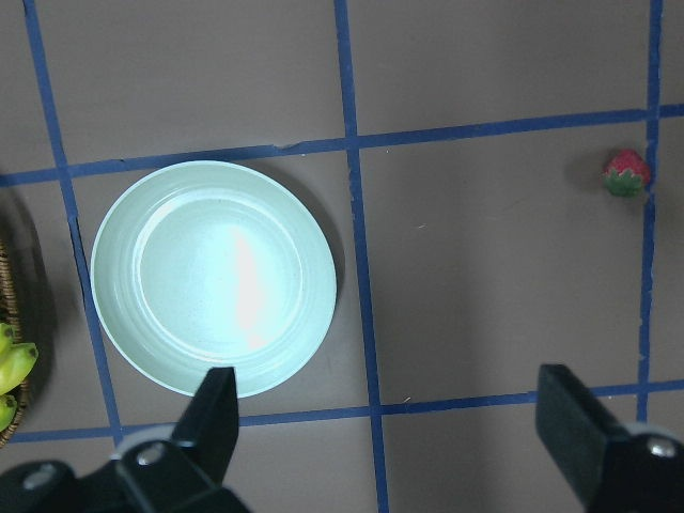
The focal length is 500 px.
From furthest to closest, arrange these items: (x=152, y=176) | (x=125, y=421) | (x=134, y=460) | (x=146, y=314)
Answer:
1. (x=125, y=421)
2. (x=146, y=314)
3. (x=152, y=176)
4. (x=134, y=460)

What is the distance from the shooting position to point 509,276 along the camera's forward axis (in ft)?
1.394

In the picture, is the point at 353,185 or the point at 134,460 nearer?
the point at 134,460

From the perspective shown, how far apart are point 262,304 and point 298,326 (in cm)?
3.6

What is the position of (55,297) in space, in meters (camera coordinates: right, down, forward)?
(-0.257, 0.037, 0.434)

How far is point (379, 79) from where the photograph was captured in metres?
0.392

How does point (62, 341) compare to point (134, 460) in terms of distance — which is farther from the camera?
point (62, 341)

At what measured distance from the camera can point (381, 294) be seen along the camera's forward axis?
43.0cm

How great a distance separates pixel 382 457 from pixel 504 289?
0.193m

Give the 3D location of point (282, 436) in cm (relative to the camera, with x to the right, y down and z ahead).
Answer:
(-6.2, 16.7, 46.0)

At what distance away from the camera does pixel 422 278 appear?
42.6 centimetres

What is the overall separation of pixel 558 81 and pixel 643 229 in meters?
0.142

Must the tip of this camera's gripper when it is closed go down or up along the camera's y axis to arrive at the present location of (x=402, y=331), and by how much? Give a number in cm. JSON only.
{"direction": "down", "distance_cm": 2.9}

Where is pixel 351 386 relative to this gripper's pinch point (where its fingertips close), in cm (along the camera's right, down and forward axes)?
(-1.1, 7.9, 28.9)

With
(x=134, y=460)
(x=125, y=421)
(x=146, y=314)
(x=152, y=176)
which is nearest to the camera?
(x=134, y=460)

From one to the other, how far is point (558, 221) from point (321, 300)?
0.680 feet

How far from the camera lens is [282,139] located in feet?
1.322

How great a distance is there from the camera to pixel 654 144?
40.1cm

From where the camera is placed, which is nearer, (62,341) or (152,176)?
(152,176)

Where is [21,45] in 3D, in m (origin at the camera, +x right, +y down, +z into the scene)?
(-0.258, -0.165, 0.390)

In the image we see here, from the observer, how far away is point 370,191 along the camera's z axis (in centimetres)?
41.1

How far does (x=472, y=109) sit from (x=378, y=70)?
81 mm

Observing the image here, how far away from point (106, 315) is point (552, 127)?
1.287ft

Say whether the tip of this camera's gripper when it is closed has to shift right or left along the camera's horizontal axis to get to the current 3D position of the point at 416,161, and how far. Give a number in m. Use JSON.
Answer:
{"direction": "right", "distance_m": 0.042}

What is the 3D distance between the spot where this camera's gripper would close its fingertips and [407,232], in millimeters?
267

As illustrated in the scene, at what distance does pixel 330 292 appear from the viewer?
16.16 inches

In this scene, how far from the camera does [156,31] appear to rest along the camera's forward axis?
1.270ft
